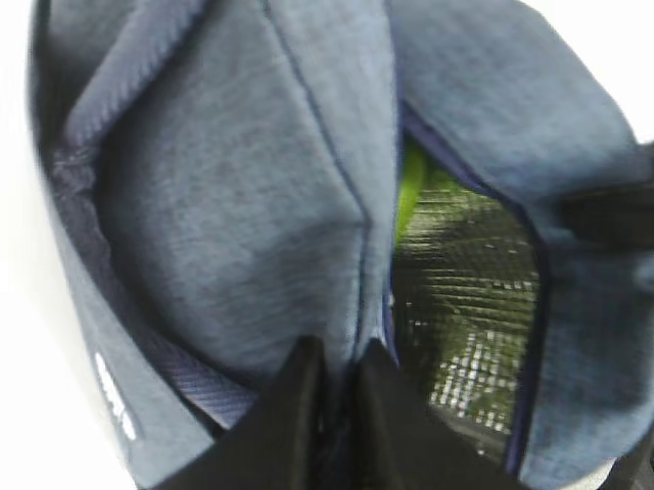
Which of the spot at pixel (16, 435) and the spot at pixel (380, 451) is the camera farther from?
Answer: Probably the spot at pixel (16, 435).
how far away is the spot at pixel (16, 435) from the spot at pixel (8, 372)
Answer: That's roughly 2.9 cm.
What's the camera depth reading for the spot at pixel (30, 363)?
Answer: Depth: 24.1 cm.
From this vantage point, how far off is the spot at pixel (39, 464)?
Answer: I'd say 23.4 cm.
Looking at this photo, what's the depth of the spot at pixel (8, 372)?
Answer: Maybe 23.6 cm.
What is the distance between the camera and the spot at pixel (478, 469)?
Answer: Roughly 6.9 cm.
